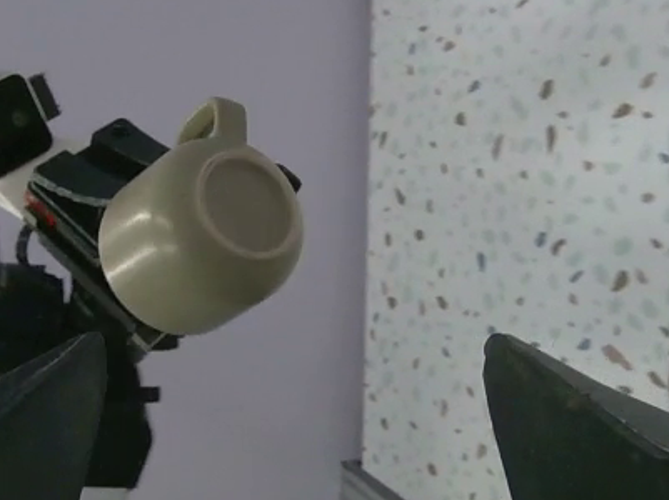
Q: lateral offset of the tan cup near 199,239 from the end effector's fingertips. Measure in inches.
Maybe 1.2 in left.
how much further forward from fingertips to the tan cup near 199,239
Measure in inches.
The tan cup near 199,239 is 2.2 in ahead.
